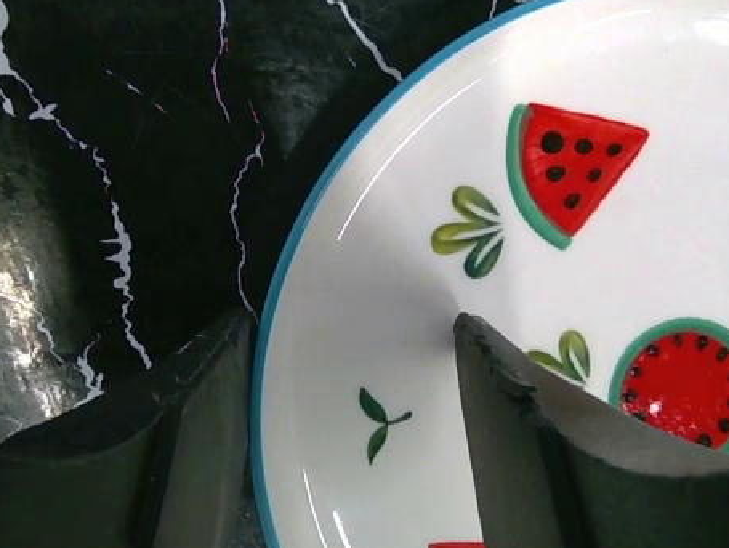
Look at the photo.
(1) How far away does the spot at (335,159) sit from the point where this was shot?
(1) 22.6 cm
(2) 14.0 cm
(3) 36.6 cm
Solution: 2
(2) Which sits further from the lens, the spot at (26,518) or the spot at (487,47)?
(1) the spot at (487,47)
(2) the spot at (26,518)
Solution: 1
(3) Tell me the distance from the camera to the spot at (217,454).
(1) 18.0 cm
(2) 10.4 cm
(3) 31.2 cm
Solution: 2
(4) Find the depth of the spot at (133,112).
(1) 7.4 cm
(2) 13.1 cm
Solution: 2
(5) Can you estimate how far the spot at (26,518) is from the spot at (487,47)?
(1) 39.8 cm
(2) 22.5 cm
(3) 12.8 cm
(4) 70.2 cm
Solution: 3
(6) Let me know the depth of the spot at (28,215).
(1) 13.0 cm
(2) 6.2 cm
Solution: 1
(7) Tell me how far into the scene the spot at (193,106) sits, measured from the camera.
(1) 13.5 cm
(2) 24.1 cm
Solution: 1
